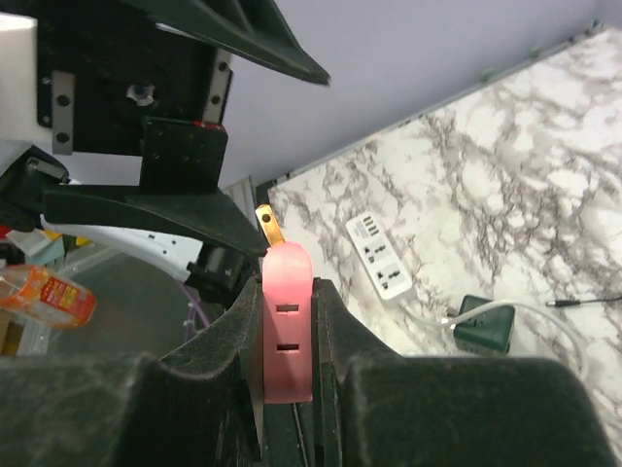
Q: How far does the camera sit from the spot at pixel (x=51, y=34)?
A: 17.0 cm
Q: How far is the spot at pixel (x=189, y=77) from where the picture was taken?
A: 21.7 cm
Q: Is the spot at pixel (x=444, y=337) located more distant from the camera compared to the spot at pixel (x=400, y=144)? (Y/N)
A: N
